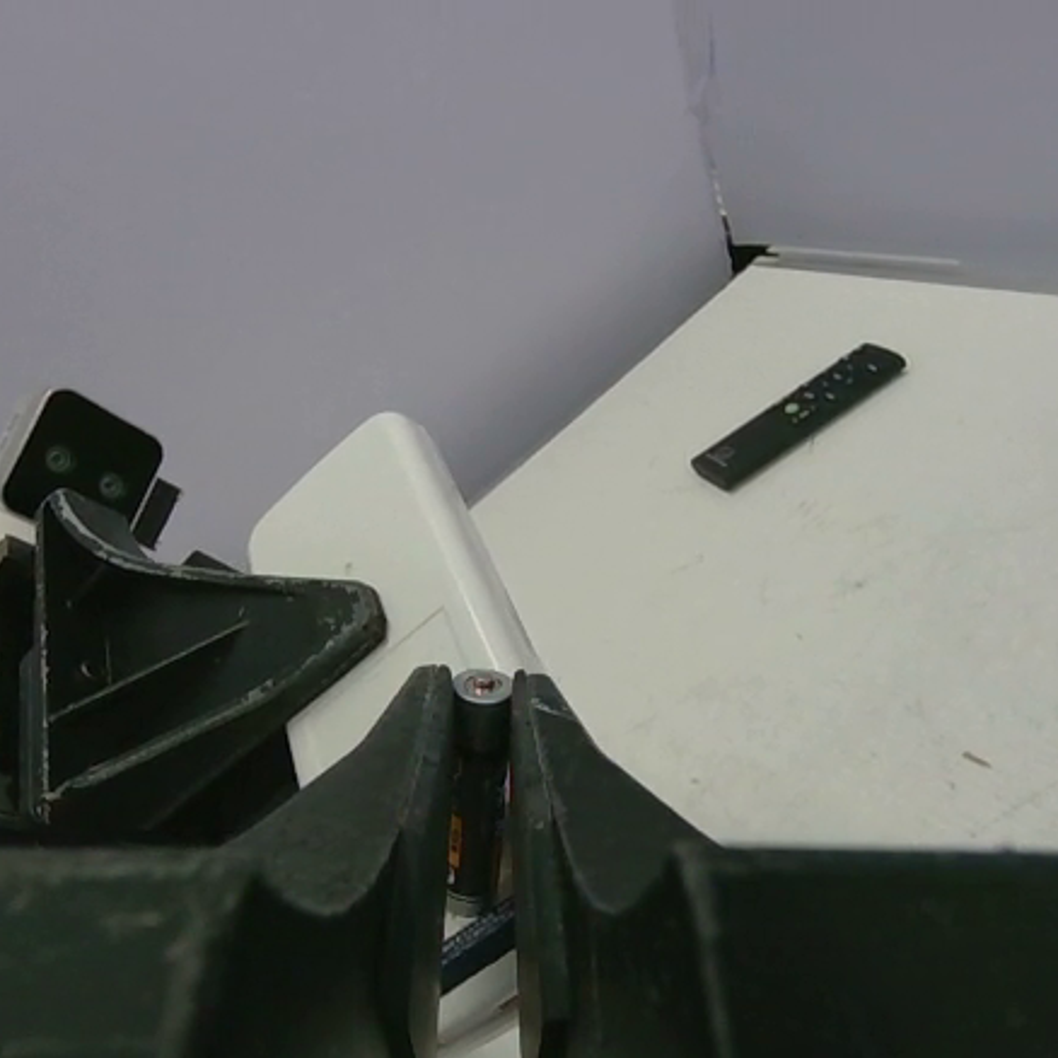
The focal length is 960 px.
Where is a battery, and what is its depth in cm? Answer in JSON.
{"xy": [481, 774], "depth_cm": 13.9}
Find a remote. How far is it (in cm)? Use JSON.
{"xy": [868, 368], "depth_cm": 62.4}
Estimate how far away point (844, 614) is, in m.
0.495
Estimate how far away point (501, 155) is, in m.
0.690
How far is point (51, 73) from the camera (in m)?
0.500
